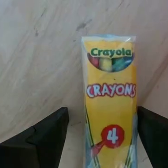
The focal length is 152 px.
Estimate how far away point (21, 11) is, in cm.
9.9
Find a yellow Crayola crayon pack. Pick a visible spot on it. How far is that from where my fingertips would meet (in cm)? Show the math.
Where the fingertips would meet: at (100, 112), depth ≈ 11.0 cm
Yellow Crayola crayon pack: at (110, 101), depth ≈ 8.5 cm
Ahead = object depth - fingertip depth = 8.5 - 11.0 = -2.5 cm
Right of the fingertips ≈ 0.4 cm
Down from the fingertips ≈ -1.0 cm
Total distance = √(ahead² + right² + down²) = √((-2.5)² + 0.4² + (-1.0)²) = 2.7 cm
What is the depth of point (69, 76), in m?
0.103
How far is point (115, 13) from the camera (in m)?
0.099
